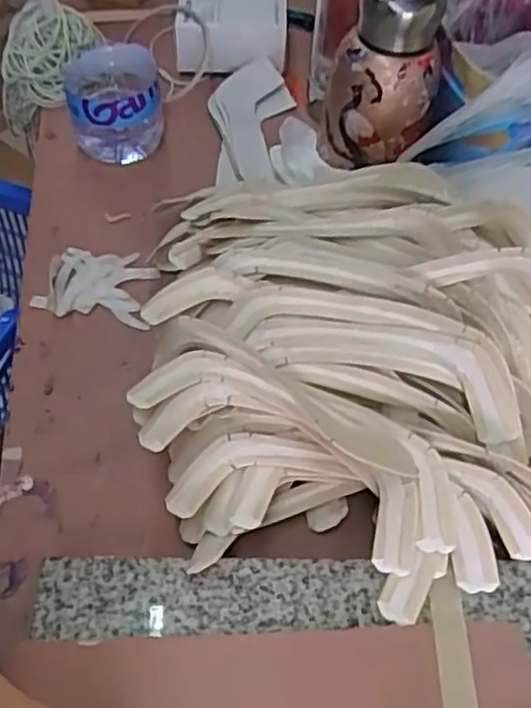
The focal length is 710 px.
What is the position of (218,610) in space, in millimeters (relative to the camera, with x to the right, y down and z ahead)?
(-22, 119, 321)

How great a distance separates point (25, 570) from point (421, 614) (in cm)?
19.7

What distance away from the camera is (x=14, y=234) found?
2.330 ft

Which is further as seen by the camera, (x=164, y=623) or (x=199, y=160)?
(x=199, y=160)

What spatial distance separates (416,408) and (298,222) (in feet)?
0.440

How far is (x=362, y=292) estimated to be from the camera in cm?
37.7

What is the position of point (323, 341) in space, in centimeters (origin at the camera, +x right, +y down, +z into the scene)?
(2.9, -0.5, 36.8)

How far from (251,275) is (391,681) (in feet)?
0.691

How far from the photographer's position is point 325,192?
443 mm

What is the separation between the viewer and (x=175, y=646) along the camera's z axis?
30.6cm

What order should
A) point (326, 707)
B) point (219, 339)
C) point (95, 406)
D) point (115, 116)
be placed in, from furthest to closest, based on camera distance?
point (115, 116) > point (95, 406) > point (219, 339) > point (326, 707)

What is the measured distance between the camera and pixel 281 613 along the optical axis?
1.057 feet

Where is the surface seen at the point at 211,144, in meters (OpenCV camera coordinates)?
(-0.043, -0.165, 0.574)

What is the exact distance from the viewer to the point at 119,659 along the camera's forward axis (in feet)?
0.988

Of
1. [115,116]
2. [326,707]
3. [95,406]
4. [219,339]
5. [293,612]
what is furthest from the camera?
[115,116]

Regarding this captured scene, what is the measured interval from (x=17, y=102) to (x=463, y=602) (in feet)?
1.781

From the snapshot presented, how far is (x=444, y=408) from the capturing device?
1.154 feet

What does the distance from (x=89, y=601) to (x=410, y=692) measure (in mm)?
147

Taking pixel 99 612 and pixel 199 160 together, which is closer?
pixel 99 612

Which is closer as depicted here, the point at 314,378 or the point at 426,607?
the point at 426,607

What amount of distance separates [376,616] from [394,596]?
0.041 feet

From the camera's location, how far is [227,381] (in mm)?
355

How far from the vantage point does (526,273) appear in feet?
1.204
